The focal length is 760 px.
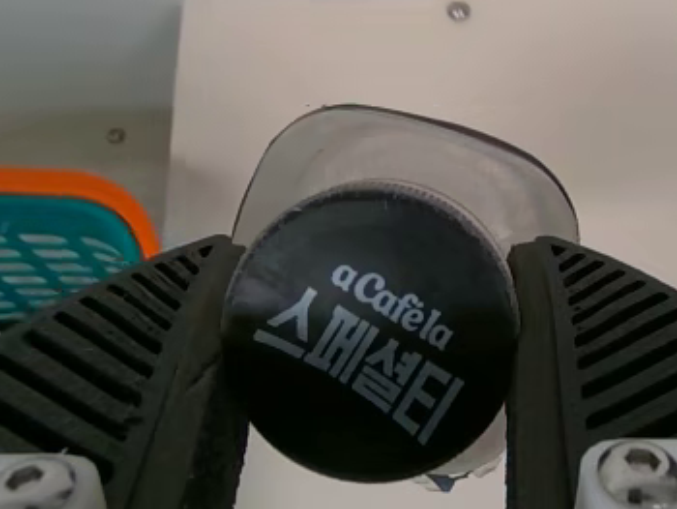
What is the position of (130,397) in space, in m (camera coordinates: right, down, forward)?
(-0.024, 0.016, 0.094)

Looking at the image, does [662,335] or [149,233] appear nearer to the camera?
[662,335]

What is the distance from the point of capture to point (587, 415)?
0.08 m

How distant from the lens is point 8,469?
0.07m

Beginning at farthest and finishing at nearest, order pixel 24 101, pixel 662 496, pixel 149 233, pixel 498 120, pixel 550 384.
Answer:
1. pixel 24 101
2. pixel 498 120
3. pixel 149 233
4. pixel 550 384
5. pixel 662 496

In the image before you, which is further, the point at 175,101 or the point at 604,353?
the point at 175,101

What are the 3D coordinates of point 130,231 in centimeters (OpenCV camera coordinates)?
(-9.4, -1.2, 36.2)

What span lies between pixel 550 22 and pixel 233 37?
0.634ft

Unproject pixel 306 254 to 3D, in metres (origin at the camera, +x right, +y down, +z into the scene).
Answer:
(-0.004, 0.000, 0.101)

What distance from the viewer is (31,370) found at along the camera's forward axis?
0.09 metres

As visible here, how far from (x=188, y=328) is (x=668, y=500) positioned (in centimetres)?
6.3

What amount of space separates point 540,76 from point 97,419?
39.3 cm

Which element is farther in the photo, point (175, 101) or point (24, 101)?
point (24, 101)

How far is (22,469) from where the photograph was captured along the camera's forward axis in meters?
0.07

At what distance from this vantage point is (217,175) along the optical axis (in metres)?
0.43

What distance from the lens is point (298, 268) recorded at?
102 mm

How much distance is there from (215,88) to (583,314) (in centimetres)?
37.3

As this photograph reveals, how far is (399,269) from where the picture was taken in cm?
10.0

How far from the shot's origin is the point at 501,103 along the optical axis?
0.43 meters

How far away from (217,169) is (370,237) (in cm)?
33.8

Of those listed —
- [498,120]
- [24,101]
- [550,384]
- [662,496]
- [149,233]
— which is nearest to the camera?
[662,496]

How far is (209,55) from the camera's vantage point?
0.45 meters
